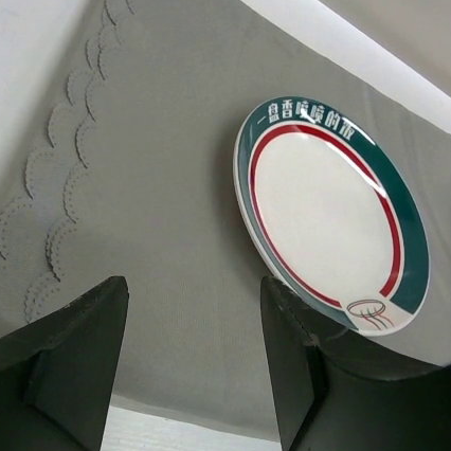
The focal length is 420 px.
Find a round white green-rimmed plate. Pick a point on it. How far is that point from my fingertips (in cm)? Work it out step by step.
Where the fingertips would meet: at (199, 286), depth ~ 14.9 cm
Round white green-rimmed plate: at (331, 216), depth ~ 33.5 cm
Forward = object depth - fingertip depth = 33.5 - 14.9 = 18.6 cm
Right of the fingertips ~ 10.0 cm
Down from the fingertips ~ -3.6 cm
Straight-line distance = sqrt(forward**2 + right**2 + down**2) = sqrt(18.6**2 + 10.0**2 + (-3.6)**2) = 21.4 cm
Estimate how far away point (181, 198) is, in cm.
26.6
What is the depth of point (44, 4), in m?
0.281
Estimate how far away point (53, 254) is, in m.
0.204
